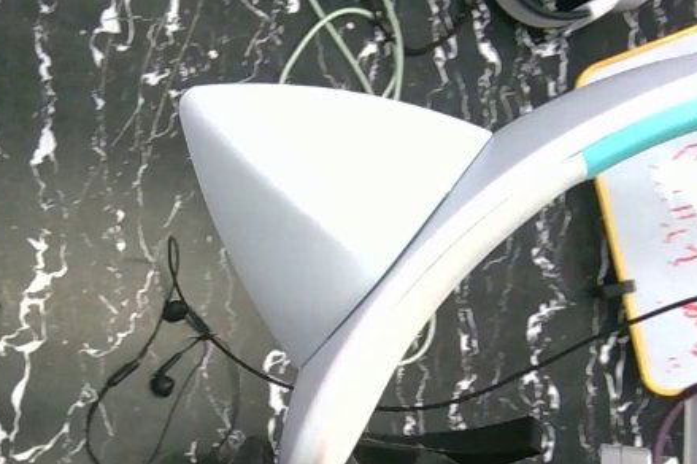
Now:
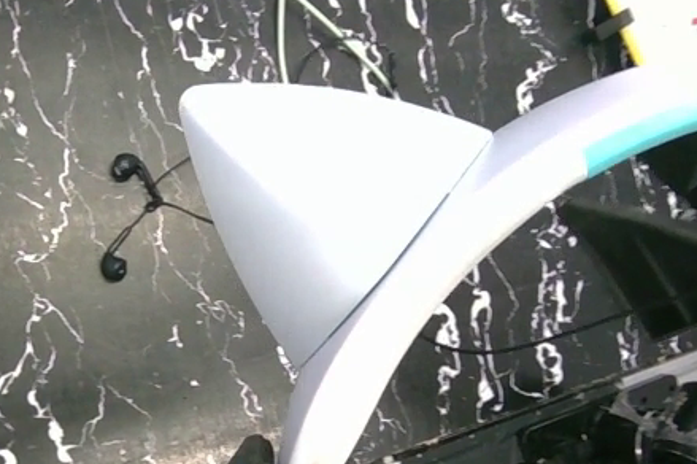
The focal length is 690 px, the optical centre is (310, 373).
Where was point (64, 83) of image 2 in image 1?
[166, 217]
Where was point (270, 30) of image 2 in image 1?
hidden
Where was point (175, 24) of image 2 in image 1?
hidden
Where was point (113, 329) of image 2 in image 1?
[141, 431]
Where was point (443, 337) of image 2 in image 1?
out of view
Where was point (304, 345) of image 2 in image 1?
moved
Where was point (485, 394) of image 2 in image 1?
out of view
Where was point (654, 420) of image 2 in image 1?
out of view
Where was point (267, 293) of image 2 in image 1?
moved
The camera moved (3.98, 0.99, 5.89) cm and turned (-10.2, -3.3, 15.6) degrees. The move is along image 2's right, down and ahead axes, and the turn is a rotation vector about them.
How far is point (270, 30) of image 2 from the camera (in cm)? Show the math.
Same point in image 1: hidden, so can't triangulate
Estimated depth ~ 50.1 cm
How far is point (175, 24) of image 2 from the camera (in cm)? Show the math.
Same point in image 1: hidden, so can't triangulate
Estimated depth ~ 47.2 cm
